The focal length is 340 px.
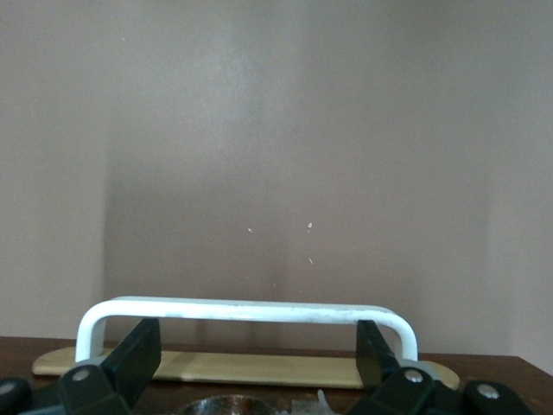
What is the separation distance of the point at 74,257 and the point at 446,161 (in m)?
0.35

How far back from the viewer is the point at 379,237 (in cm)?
30.6

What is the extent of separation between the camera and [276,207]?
307 millimetres

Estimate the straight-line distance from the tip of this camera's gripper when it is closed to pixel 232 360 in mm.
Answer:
25

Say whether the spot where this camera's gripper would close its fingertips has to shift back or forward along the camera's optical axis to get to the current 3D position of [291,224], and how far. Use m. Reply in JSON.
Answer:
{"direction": "forward", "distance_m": 0.143}

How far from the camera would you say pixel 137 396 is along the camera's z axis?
5.07 inches

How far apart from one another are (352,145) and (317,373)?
20.2cm

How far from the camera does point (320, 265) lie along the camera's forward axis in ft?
1.01

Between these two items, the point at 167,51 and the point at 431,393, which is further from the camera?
the point at 167,51

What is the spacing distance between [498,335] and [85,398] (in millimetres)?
340

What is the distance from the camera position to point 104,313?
0.16m

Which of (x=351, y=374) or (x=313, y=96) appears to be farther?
(x=313, y=96)

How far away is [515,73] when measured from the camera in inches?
11.75

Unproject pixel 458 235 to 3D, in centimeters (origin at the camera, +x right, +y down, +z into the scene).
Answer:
(16.4, 2.2, 30.4)

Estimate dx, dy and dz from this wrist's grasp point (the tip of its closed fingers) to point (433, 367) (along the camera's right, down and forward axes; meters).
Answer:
(0.089, 0.017, 0.005)

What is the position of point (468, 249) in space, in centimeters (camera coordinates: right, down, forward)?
(17.4, 3.5, 30.5)

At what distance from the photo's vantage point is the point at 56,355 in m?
0.18

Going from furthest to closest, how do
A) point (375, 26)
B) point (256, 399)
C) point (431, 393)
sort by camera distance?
point (375, 26) > point (256, 399) > point (431, 393)

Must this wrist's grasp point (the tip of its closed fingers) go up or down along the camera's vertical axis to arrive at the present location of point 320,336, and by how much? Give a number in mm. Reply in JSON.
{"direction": "down", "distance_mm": 54}

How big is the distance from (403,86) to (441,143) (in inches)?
2.46

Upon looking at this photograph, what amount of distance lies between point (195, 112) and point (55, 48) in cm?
14.3

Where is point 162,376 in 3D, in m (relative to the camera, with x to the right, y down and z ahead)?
(-0.057, 0.080, 0.162)

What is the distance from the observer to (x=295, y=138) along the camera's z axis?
30.5 centimetres

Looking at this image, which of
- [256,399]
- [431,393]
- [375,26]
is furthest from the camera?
[375,26]

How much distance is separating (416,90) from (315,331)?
0.24 metres

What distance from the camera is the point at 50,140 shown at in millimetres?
309
